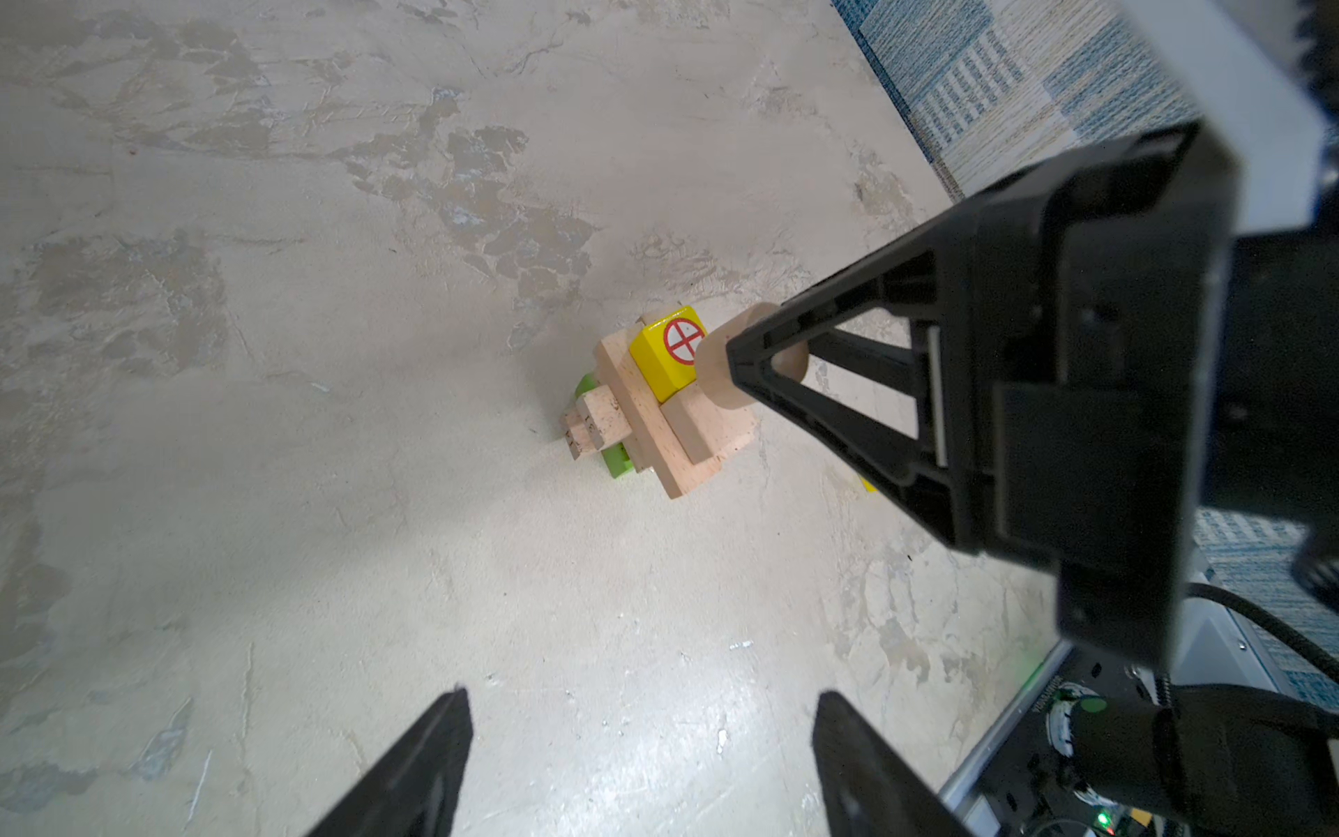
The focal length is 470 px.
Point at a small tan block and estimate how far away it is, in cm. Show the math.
Location: (713, 431)
Opposite edges: (691, 384), (732, 454)
Size in pixels = √((732 - 691)² + (454 - 384)²) = 81 px
Actual size ≈ 3.2 cm
Depth = focal length × actual size / size in pixels = 470 × 3.2 / 81 = 18.6 cm
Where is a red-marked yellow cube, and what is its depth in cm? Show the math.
Location: (662, 350)
Opposite edges: (641, 372), (705, 334)
Size in pixels = √((705 - 641)² + (372 - 334)²) = 74 px
Actual size ≈ 3.2 cm
Depth = focal length × actual size / size in pixels = 470 × 3.2 / 74 = 20.3 cm
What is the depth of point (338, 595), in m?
0.23
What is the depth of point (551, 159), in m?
0.36
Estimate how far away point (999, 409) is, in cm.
7.2
